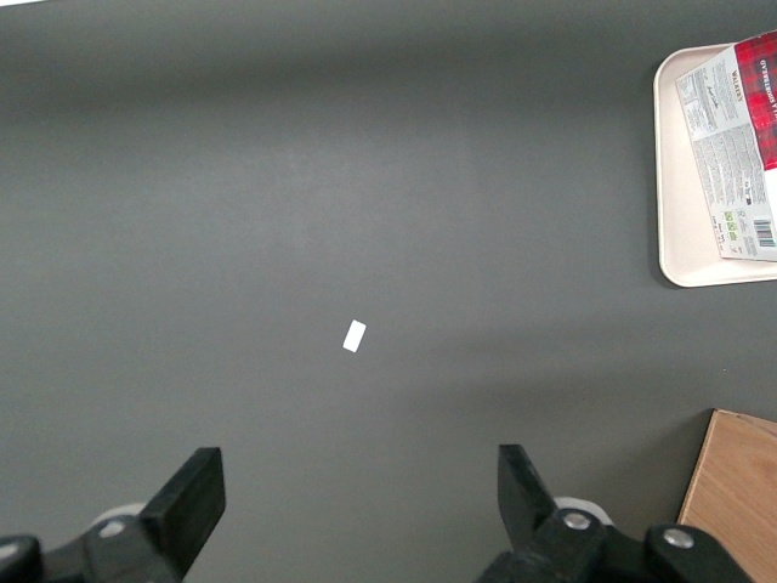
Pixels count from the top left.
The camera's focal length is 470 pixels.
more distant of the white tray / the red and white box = the white tray
